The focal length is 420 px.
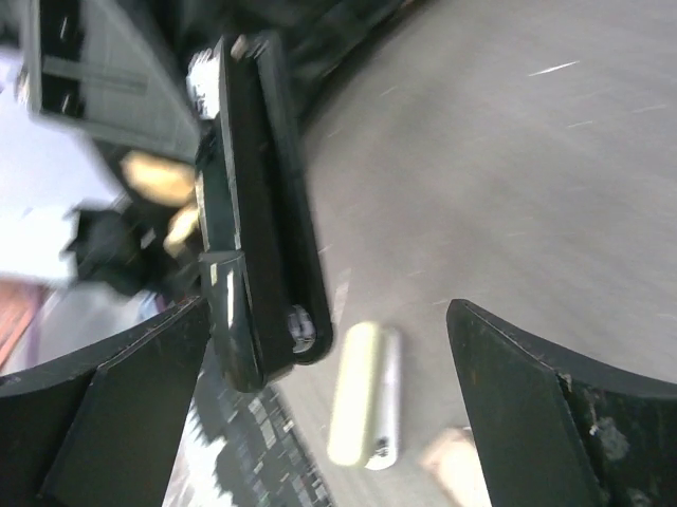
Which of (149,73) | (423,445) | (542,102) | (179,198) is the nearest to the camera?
(149,73)

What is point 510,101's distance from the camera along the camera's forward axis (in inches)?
13.93

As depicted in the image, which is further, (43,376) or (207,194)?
(207,194)

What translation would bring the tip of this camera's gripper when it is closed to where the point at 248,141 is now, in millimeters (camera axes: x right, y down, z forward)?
(-32, -66, 20)

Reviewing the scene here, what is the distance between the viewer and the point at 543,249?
30.1cm

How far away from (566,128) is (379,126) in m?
0.179

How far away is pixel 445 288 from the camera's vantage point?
0.335 metres

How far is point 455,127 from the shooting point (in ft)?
1.241

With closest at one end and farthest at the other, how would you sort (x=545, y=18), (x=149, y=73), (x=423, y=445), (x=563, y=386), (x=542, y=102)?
1. (x=563, y=386)
2. (x=149, y=73)
3. (x=423, y=445)
4. (x=542, y=102)
5. (x=545, y=18)

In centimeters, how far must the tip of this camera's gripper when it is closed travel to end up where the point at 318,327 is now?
3.7

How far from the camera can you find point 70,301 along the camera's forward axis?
72.7 cm

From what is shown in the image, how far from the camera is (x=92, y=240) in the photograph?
1.361 ft

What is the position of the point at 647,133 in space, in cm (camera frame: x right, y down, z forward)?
(21.8, -8.7, 28.5)

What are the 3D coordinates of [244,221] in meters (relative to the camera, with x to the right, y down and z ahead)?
(-0.035, -0.015, 0.165)

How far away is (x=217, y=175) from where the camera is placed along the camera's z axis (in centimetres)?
16.6

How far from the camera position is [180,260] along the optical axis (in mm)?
455

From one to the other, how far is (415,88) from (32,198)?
63.1cm

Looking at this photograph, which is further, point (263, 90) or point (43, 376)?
point (263, 90)

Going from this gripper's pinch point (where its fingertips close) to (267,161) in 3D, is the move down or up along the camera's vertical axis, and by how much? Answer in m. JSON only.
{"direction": "up", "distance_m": 0.060}

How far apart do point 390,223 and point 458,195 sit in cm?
6.6

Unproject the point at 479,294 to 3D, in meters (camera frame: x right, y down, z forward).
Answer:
(0.113, 0.027, 0.318)

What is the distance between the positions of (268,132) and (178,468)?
0.404m

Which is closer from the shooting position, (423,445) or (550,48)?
(423,445)

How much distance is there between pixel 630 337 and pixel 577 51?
9.10 inches

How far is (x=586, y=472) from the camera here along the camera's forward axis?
7.0cm

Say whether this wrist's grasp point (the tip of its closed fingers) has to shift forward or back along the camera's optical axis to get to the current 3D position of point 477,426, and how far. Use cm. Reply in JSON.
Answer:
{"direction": "back", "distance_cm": 2.9}

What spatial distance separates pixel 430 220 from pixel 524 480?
0.939ft
